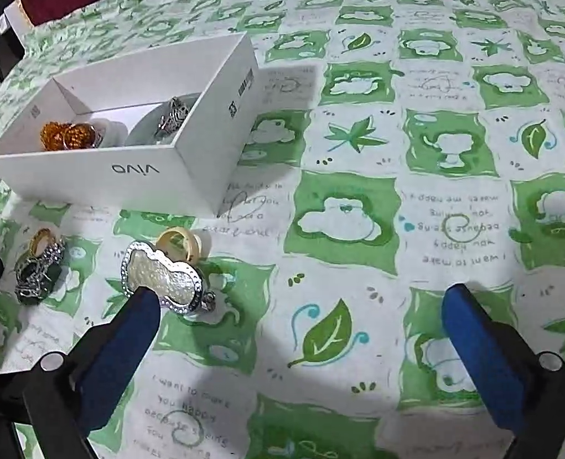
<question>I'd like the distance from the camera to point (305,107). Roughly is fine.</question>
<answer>Roughly 0.18 metres.</answer>
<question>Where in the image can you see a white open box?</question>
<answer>(125,171)</answer>
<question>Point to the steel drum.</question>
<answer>I can't find the steel drum in this picture.</answer>
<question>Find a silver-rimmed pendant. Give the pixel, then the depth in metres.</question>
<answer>(164,276), 0.13 metres</answer>
